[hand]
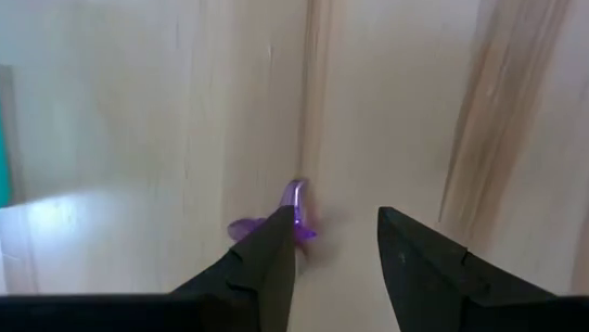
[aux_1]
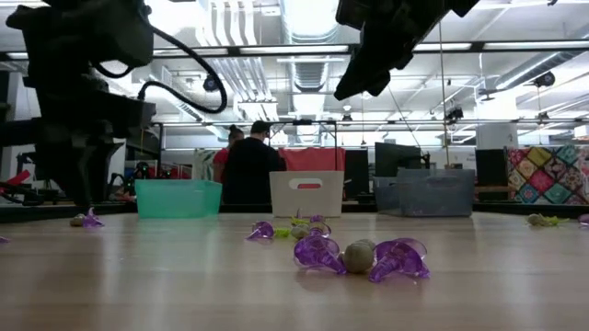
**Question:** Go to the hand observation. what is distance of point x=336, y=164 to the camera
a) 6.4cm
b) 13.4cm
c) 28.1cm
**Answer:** b) 13.4cm

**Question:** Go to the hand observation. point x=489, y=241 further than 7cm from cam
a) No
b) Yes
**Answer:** b) Yes

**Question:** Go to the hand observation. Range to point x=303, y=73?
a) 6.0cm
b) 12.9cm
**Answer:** b) 12.9cm

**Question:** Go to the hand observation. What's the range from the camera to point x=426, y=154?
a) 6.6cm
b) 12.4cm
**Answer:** b) 12.4cm

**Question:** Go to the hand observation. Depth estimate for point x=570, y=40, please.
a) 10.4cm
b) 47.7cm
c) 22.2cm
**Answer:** a) 10.4cm

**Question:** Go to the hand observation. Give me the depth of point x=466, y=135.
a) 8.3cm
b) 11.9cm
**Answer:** b) 11.9cm

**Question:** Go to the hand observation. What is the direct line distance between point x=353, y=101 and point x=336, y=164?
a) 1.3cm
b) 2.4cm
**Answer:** b) 2.4cm

